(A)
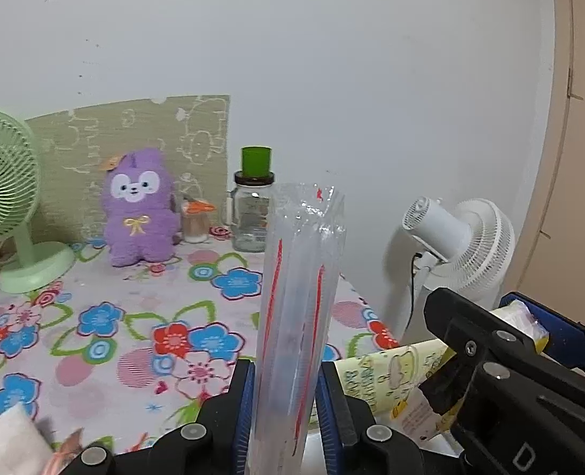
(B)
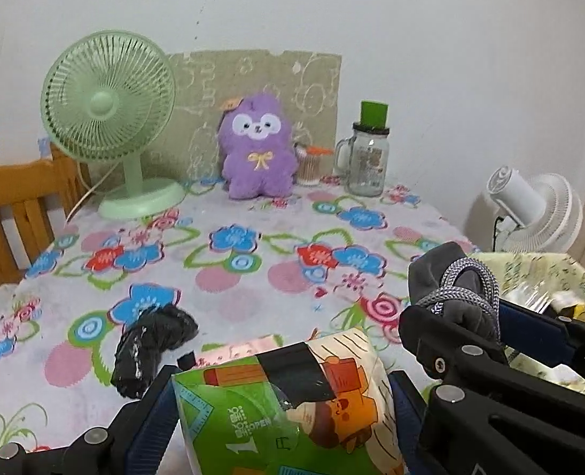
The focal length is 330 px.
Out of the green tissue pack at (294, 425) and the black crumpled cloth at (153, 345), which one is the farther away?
black crumpled cloth
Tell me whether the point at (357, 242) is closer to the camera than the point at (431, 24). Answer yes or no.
Yes
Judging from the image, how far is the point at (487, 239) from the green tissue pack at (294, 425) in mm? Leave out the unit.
1068
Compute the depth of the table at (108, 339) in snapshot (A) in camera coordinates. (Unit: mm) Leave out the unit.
363
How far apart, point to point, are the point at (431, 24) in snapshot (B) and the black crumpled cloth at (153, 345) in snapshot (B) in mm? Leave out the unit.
837
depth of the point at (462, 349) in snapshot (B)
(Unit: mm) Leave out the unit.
82
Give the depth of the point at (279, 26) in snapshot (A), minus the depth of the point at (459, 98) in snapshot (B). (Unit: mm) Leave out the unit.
-140
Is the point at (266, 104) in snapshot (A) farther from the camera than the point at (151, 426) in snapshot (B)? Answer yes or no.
Yes
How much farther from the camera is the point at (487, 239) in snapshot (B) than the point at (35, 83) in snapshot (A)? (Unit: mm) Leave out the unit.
493
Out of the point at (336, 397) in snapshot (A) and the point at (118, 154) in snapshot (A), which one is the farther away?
point at (118, 154) in snapshot (A)
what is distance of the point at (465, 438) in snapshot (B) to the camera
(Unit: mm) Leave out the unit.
48
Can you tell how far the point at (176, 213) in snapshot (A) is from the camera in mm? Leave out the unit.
604
